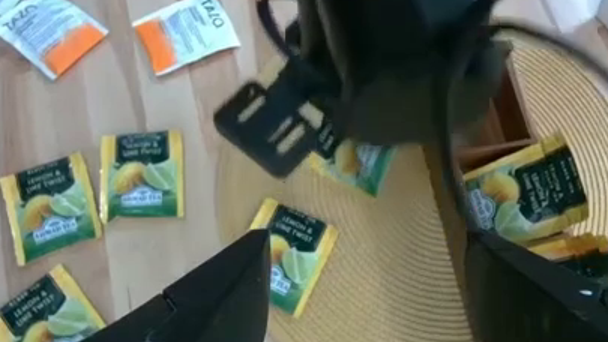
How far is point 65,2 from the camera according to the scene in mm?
457

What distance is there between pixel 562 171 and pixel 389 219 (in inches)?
5.31

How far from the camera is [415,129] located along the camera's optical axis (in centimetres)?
19.6

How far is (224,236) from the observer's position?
0.394 m

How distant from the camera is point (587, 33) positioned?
18.25 inches

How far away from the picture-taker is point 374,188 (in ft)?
1.336

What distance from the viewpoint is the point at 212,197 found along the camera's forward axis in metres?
0.405

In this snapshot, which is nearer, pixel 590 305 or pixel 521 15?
pixel 590 305

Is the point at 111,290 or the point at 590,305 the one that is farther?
the point at 111,290

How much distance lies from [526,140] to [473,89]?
8.57 inches

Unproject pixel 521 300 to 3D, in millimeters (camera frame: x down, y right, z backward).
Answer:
(23, 38, -84)

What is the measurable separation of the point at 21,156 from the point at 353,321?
0.988 feet

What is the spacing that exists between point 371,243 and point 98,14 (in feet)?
1.065

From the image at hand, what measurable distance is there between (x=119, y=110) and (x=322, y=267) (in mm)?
220

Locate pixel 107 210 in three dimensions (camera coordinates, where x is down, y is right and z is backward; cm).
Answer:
(3.2, -15.5, -39.5)

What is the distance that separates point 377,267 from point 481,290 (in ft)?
0.949

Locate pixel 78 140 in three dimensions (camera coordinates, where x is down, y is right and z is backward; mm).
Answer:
(-26, -188, -419)

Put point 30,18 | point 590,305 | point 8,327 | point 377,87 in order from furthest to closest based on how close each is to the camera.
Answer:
point 30,18 > point 8,327 > point 377,87 > point 590,305

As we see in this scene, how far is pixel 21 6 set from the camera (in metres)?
0.454

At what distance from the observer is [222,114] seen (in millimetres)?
269

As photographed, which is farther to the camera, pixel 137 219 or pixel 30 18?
pixel 30 18

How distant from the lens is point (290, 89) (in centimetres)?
27.3

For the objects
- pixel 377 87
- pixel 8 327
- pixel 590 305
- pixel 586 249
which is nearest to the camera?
pixel 590 305
